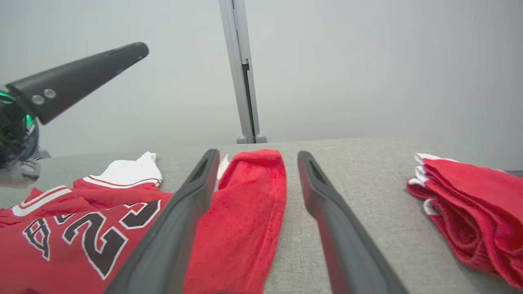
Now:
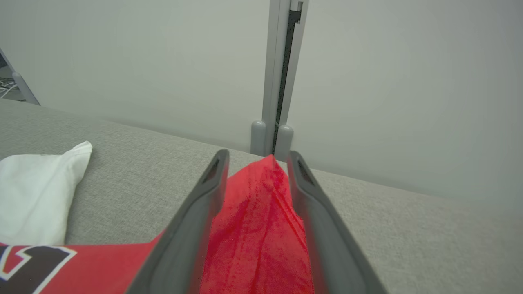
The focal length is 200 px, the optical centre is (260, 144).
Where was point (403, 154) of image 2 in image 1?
[342, 133]
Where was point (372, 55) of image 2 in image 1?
[296, 77]
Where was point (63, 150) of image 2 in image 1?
[131, 163]
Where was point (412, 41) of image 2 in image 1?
[315, 64]
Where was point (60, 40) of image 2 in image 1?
[85, 116]
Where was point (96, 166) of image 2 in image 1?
[155, 163]
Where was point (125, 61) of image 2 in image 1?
[138, 120]
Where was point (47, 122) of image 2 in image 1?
[109, 158]
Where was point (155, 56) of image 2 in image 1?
[161, 111]
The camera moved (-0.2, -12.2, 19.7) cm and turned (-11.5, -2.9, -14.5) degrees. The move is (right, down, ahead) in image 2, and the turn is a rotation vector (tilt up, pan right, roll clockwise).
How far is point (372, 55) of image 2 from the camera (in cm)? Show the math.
In image 1: (296, 77)
Lens distortion: small
Without the rotation = (296, 77) rotated by (11.5, 2.9, 14.5) degrees = (333, 42)
Shift in x = 333 - 372 = -39 px
Pixels from centre = 333 - 260 = 73 px
Depth = (focal length * move right - pixels from centre * move ahead) / shift = (200 * (-0.2) - 73 * 19.7) / (-39) = (-40 - 1438.1) / (-39) = -1478.1 / (-39) = 37.9 cm
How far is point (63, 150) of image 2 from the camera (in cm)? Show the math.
In image 1: (131, 163)
Lens distortion: too large to triangulate
Estimated depth ≈ 24.1 cm
